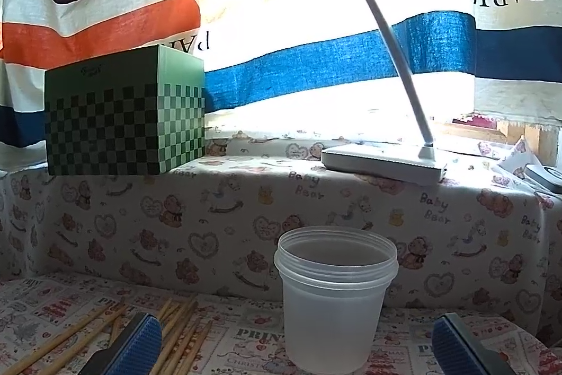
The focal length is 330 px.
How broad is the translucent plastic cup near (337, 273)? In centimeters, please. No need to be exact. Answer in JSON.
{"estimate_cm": 8}
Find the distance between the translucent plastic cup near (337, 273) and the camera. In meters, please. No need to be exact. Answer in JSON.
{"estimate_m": 0.21}
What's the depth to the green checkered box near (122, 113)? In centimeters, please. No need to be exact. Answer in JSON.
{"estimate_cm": 28}
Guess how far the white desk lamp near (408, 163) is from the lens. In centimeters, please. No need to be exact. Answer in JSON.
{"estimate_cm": 30}
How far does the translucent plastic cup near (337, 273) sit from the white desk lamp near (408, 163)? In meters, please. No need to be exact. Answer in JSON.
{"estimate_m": 0.14}
